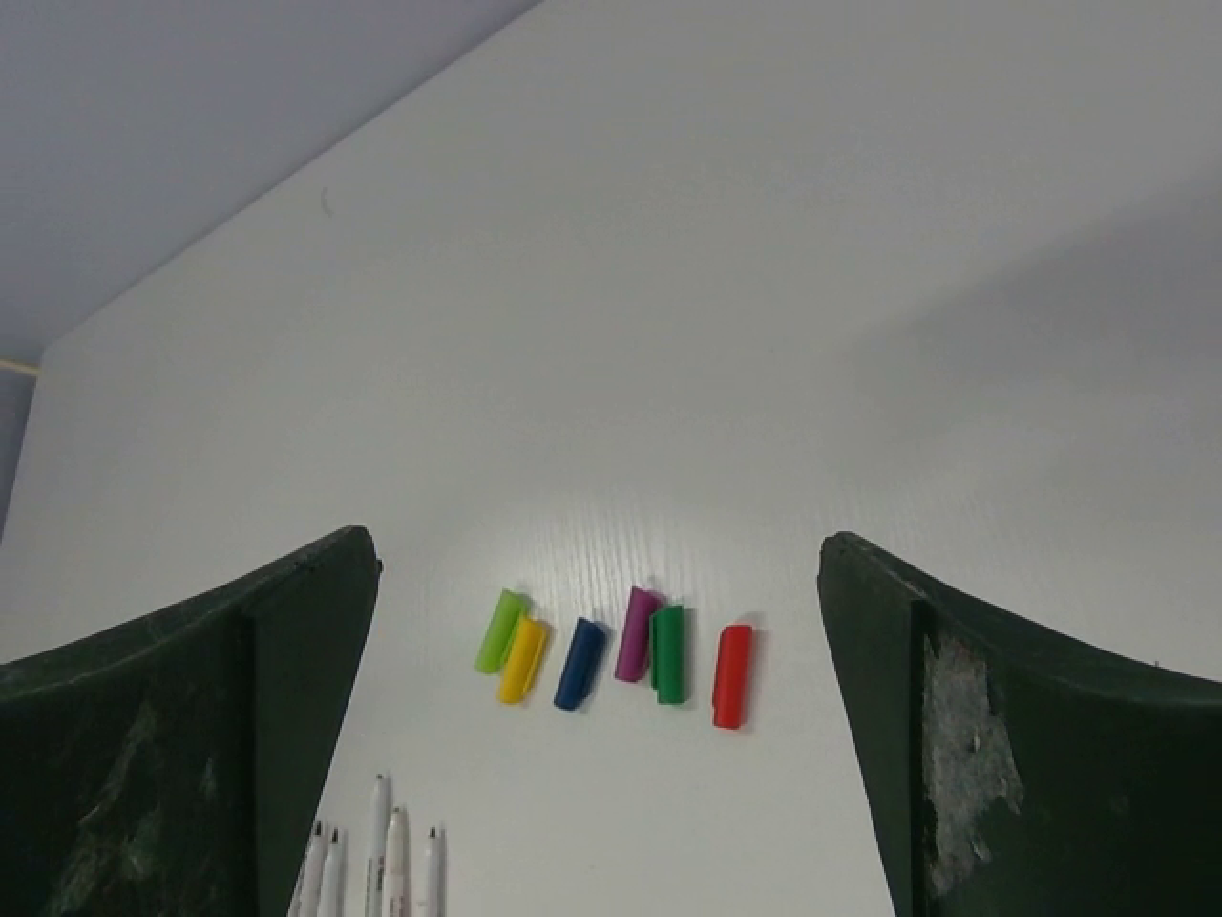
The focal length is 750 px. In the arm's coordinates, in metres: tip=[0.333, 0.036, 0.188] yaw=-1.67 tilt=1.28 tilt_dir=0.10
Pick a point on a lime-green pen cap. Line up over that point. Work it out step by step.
Lime-green pen cap: at (510, 606)
Going straight down, the gripper lands at: (864, 627)
Offset right in the picture ≈ -0.173 m
Offset up in the picture ≈ 0.019 m
Picture right, in the arm's axes = (cos(yaw), sin(yaw)) = (cos(-1.67), sin(-1.67)) = (-0.099, -0.995)
Picture up, in the arm's axes = (-sin(yaw), cos(yaw)) = (0.995, -0.099)
Move = offset right × picture right + offset up × picture up = -0.173 × (-0.099, -0.995) + 0.019 × (0.995, -0.099) = (0.036, 0.170) m
Target = tip + move = (0.333, 0.036) + (0.036, 0.170) = (0.369, 0.206) m
Length of the move = √(0.036² + 0.170²) = 0.174 m
Lined up before moving (within 0.02 m)? 0.174 ≥ 0.02, so no
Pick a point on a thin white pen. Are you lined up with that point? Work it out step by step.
Thin white pen: at (379, 807)
Going straight down, the gripper lands at: (864, 627)
Offset right in the picture ≈ -0.260 m
Offset up in the picture ≈ -0.079 m
Picture right, in the arm's axes = (cos(yaw), sin(yaw)) = (cos(-1.67), sin(-1.67)) = (-0.099, -0.995)
Picture up, in the arm's axes = (-sin(yaw), cos(yaw)) = (0.995, -0.099)
Move = offset right × picture right + offset up × picture up = -0.260 × (-0.099, -0.995) + (-0.079) × (0.995, -0.099) = (-0.053, 0.267) m
Target = tip + move = (0.333, 0.036) + (-0.053, 0.267) = (0.280, 0.303) m
Length of the move = √((-0.053)² + 0.267²) = 0.272 m
Lined up (within 0.02 m)? 0.272 ≥ 0.02, so no
